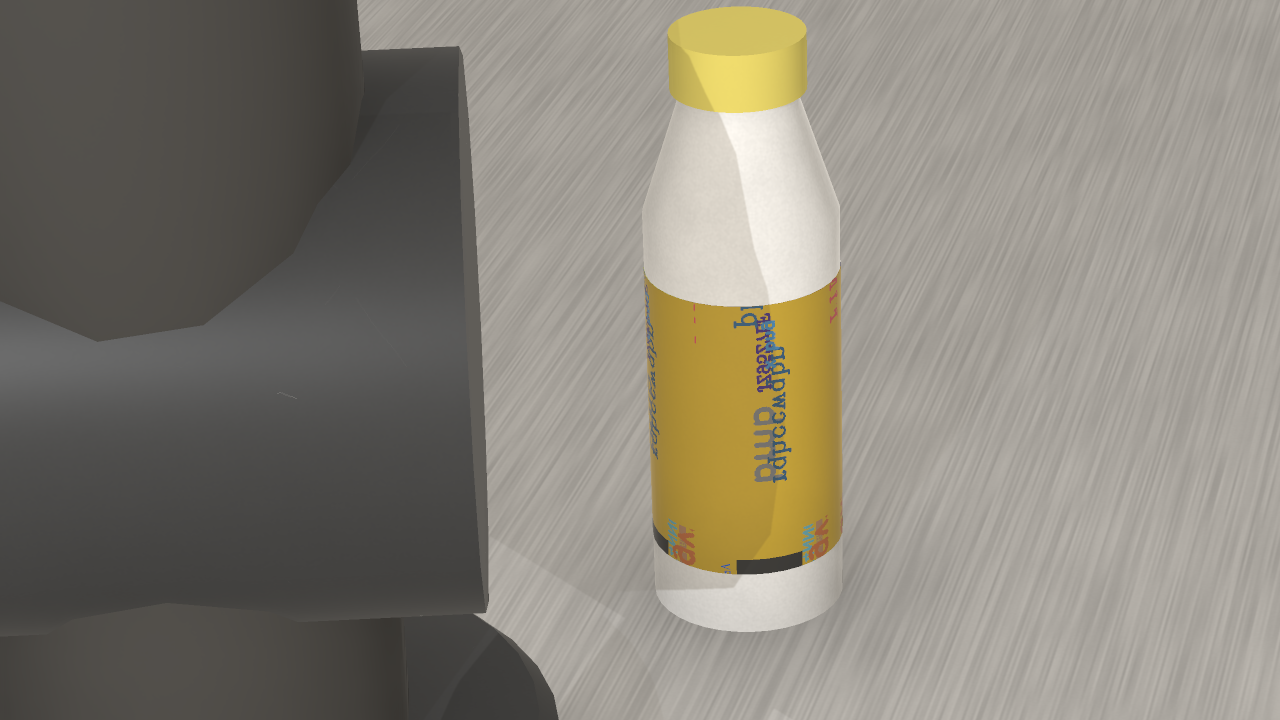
### Order point <401, 451> and the bottle @ <743, 332> by distance to the camera: which is closest?
a) point <401, 451>
b) the bottle @ <743, 332>
a) point <401, 451>

### Estimate depth: point <670, 42>.
a) 113.5 centimeters
b) 74.3 centimeters
c) 48.7 centimeters
d) 31.9 centimeters
b) 74.3 centimeters

### does point <96, 537> sit further than 80 centimeters away from the lens
a) No
b) Yes
a) No

### Relative to point <528, 685>, how far back does point <946, 523> sit?
a) 12.7 centimeters
b) 7.8 centimeters
a) 12.7 centimeters

### Please determine how far apart the bottle @ <743, 332> and point <670, 42> are.
a) 6.5 centimeters
b) 9.2 centimeters
a) 6.5 centimeters

